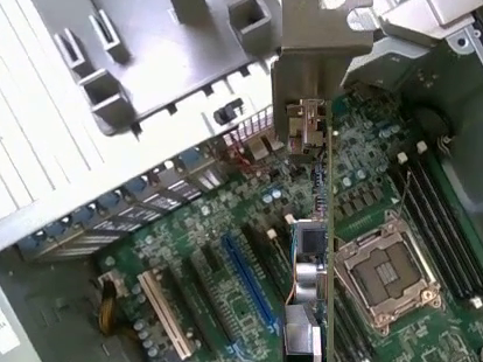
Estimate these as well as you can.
### In the image, is the CPU socket up or down from the motherboard at column 429, row 333?
Up.

### Is the CPU socket too wide for a parallel gripper with a 4.3 cm stroke?
Yes.

